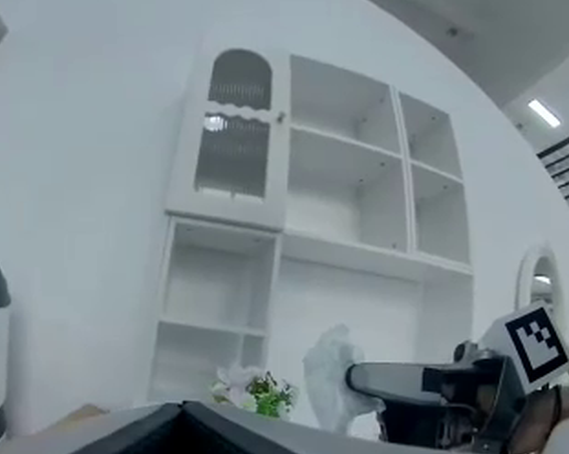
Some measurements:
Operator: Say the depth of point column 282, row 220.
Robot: Roughly 71.5 centimetres.
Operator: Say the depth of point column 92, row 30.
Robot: Roughly 103.3 centimetres.
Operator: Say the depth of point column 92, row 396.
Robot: Roughly 63.0 centimetres.
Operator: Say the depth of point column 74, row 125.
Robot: Roughly 86.5 centimetres.
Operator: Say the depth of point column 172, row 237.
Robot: Roughly 63.2 centimetres.
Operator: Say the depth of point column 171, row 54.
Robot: Roughly 109.2 centimetres.
